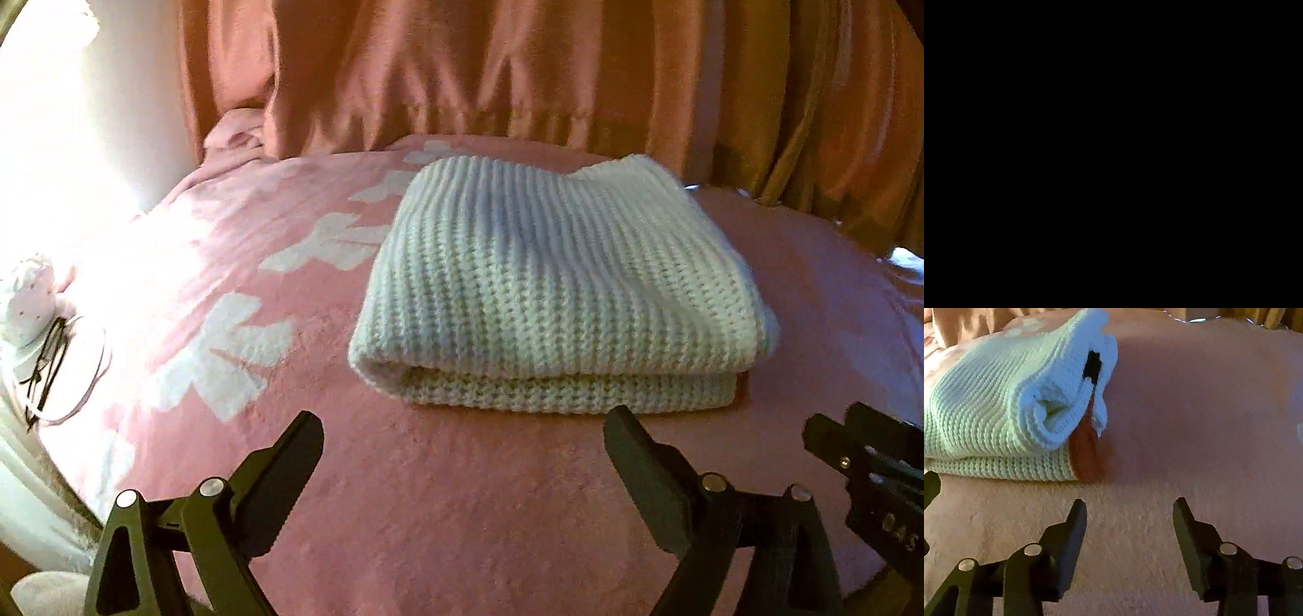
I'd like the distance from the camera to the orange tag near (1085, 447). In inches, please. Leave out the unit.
6.9
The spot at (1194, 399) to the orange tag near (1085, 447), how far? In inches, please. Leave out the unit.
5.4
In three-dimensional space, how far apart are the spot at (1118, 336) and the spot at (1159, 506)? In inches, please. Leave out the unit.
12.3
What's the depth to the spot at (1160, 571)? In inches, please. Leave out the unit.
5.3
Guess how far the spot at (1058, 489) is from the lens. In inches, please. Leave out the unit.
7.1
